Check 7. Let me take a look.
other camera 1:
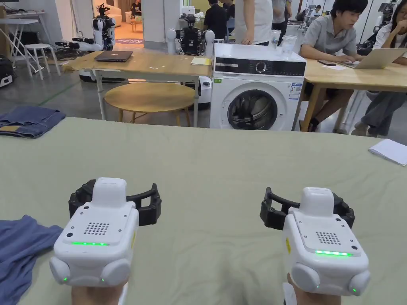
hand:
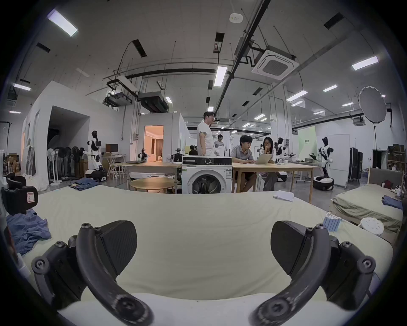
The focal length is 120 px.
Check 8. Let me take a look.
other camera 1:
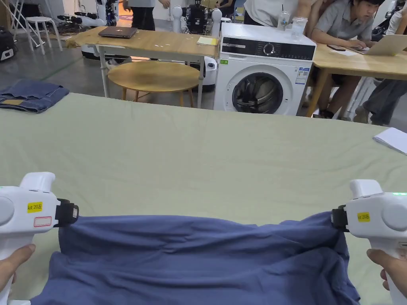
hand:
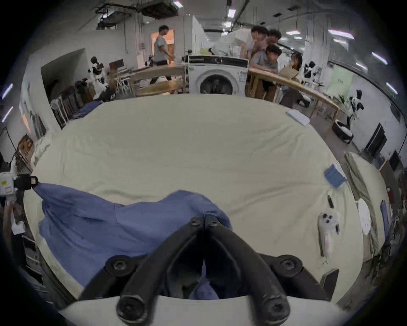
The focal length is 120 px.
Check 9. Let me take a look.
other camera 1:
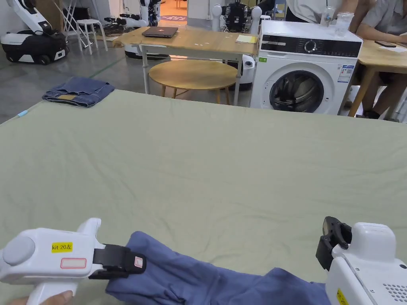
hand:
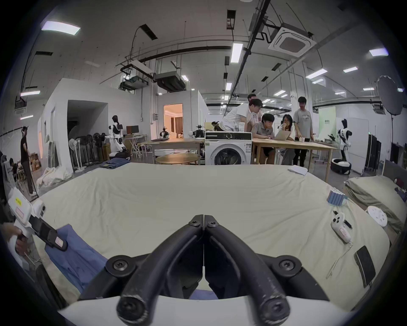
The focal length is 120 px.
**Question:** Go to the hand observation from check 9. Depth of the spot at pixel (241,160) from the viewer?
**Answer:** The depth is 1.47 metres.

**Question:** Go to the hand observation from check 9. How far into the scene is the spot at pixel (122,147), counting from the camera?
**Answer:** About 3.27 metres from the camera.

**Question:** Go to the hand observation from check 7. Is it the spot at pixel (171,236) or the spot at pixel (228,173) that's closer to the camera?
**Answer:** That's the spot at pixel (171,236).

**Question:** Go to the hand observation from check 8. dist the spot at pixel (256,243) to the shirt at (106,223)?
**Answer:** Close to 0.29 metres.

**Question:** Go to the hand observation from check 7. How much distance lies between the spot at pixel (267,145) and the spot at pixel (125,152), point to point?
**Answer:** Close to 5.95 metres.

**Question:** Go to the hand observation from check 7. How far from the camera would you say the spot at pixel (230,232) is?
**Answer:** Around 0.41 metres.

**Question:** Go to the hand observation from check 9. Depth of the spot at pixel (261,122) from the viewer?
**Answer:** 2.06 metres, roughly.

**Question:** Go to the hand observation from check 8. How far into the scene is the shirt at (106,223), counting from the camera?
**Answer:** 0.15 metres.

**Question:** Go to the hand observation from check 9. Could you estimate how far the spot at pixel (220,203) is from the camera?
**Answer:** The spot at pixel (220,203) sits about 0.47 metres away.

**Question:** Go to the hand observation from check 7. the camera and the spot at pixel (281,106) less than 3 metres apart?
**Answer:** no

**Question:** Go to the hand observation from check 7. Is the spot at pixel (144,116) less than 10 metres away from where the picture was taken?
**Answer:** yes

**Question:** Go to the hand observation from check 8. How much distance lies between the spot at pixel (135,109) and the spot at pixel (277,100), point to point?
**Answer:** My estimate is 2.25 metres.

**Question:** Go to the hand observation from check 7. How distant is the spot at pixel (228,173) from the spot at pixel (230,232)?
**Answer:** roughly 0.98 metres

